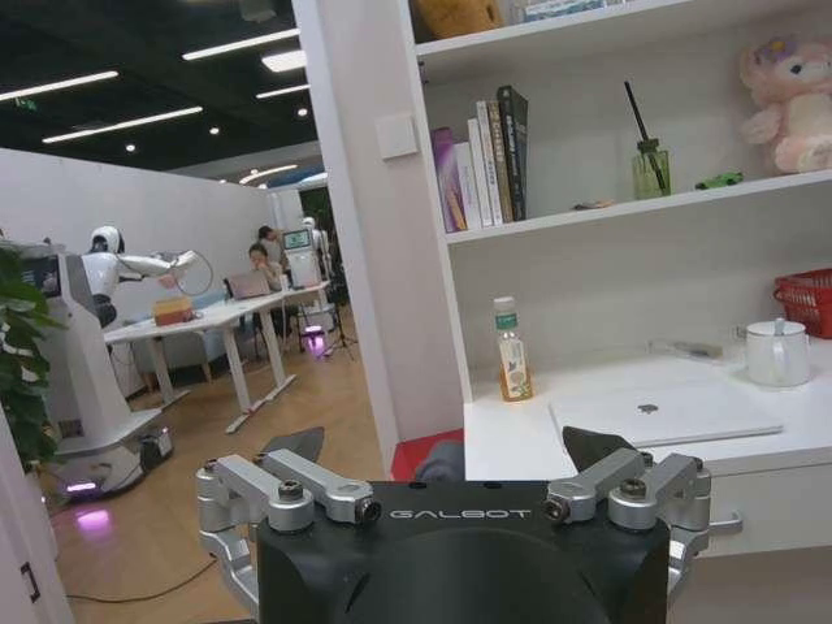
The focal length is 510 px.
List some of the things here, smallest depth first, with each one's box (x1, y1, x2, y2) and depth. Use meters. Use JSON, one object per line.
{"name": "white table", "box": [464, 339, 832, 556], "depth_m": 0.682}
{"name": "white mug", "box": [746, 318, 810, 387], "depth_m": 0.846}
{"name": "green toy car", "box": [696, 172, 744, 190], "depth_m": 0.962}
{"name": "book", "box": [488, 100, 514, 224], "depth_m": 0.975}
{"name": "book", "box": [476, 100, 503, 225], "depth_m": 0.977}
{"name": "book", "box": [468, 118, 494, 228], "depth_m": 0.983}
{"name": "book", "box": [497, 86, 528, 221], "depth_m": 0.985}
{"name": "pink plush toy", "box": [741, 36, 832, 173], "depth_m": 0.997}
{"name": "book", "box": [432, 127, 467, 233], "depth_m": 1.000}
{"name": "green glass bottle", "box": [633, 139, 671, 200], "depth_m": 1.015}
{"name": "book", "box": [455, 142, 482, 230], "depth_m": 1.021}
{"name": "green potted plant", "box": [0, 244, 61, 503], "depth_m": 2.096}
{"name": "white robot", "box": [22, 226, 196, 497], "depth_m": 2.546}
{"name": "white table", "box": [104, 282, 329, 434], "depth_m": 3.530}
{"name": "orange box", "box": [152, 296, 195, 326], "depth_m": 3.550}
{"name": "silver laptop", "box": [226, 270, 270, 300], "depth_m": 4.670}

